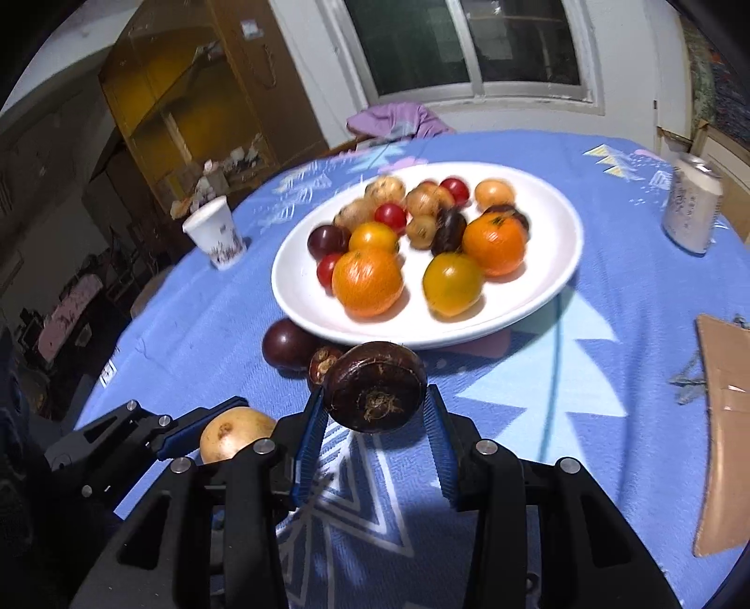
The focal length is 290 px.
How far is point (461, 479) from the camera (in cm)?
6.8
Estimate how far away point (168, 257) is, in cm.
155.8
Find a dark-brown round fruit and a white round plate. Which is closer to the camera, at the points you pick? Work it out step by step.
Dark-brown round fruit: pixel (376, 385), depth ≈ 10.9 cm
White round plate: pixel (556, 244), depth ≈ 18.2 cm
Depths: 10.9 < 18.2
Closer: dark-brown round fruit
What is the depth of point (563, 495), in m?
0.055
